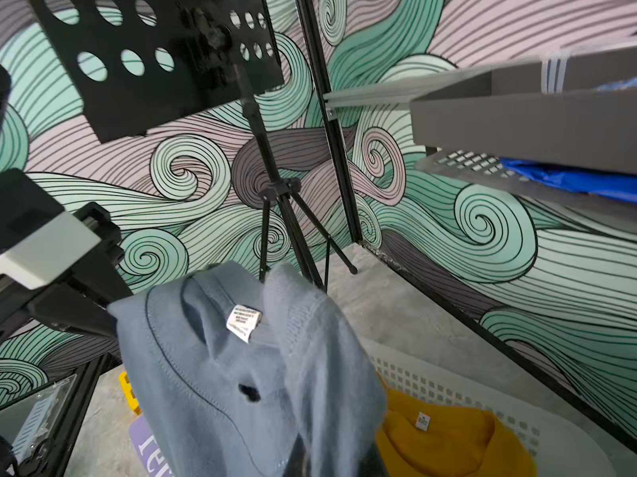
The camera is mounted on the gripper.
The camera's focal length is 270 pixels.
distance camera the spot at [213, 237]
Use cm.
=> 70.6 cm
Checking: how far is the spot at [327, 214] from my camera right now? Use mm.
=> 797 mm
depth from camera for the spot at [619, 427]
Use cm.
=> 33.8 cm
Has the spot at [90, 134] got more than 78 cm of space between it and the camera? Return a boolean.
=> false
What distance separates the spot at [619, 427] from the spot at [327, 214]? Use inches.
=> 26.1 in
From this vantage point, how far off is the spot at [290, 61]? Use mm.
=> 616 mm
